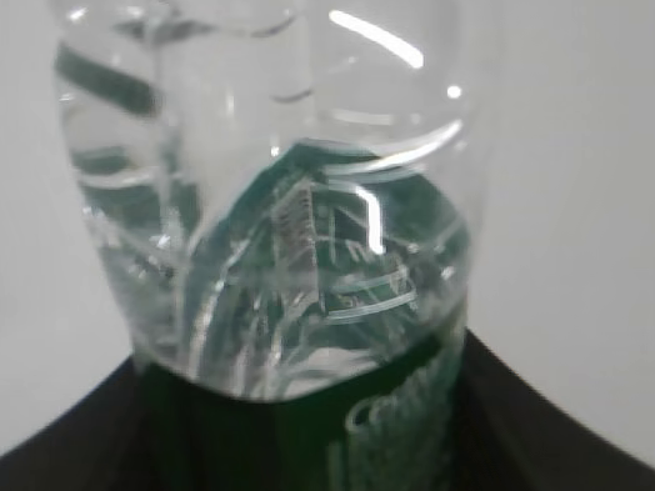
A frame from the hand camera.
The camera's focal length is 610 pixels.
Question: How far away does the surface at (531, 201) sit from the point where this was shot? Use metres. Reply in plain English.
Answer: The surface at (531, 201) has a depth from the camera of 0.249 metres.

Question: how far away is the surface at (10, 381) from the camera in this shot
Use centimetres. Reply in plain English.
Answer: Seen from the camera, the surface at (10, 381) lies at a depth of 22.8 centimetres.

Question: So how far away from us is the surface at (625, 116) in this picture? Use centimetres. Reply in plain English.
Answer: In camera coordinates, the surface at (625, 116) has a depth of 25.1 centimetres.

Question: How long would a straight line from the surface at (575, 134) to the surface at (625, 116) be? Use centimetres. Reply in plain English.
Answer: The actual distance between the surface at (575, 134) and the surface at (625, 116) is close to 2.2 centimetres.

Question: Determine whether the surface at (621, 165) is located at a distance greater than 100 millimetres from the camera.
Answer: Yes

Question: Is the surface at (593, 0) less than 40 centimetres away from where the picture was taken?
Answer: Yes

